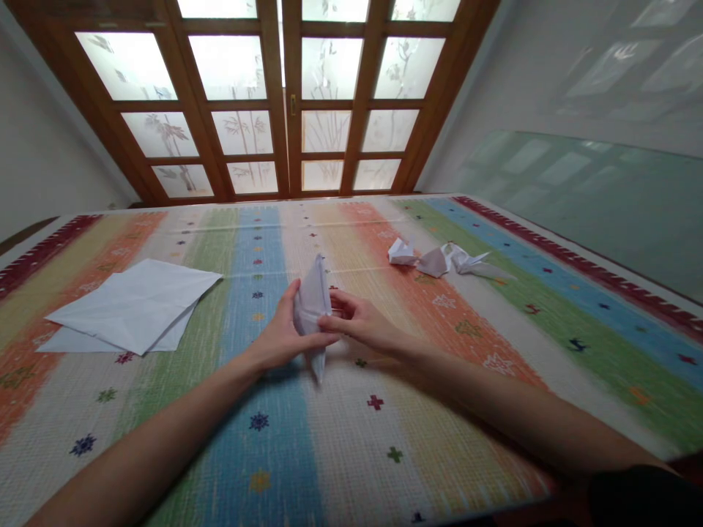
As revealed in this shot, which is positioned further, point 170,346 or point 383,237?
point 383,237

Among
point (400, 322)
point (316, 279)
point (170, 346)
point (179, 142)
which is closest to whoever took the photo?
point (316, 279)

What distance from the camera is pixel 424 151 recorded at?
6.944ft

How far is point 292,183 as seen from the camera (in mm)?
2090

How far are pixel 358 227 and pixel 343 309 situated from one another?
40.8cm

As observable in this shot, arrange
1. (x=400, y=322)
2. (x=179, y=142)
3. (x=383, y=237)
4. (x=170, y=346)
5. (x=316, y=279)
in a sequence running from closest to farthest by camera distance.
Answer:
(x=316, y=279)
(x=170, y=346)
(x=400, y=322)
(x=383, y=237)
(x=179, y=142)

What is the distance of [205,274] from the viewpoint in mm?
417

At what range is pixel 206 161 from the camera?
164.2 cm

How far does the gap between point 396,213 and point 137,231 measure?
768 mm

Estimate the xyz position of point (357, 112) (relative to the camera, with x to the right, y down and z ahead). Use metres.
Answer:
(0.033, -1.455, 1.717)

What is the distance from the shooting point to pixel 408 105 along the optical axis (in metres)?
1.79

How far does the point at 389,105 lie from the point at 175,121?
153.3 cm

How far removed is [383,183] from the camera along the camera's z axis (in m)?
2.32

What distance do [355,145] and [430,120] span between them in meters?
0.58

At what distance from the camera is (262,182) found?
1982mm

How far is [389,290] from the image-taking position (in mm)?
475

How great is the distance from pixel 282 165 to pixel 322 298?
2090 millimetres

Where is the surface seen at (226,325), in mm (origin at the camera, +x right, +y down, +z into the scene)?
(-208, 140, 346)

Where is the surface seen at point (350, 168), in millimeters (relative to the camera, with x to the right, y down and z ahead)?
(-22, -1129, 2104)

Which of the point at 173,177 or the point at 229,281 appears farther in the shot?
the point at 173,177

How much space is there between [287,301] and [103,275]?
44.9 centimetres

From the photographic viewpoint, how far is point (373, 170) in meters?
2.19

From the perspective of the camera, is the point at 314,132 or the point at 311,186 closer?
the point at 314,132
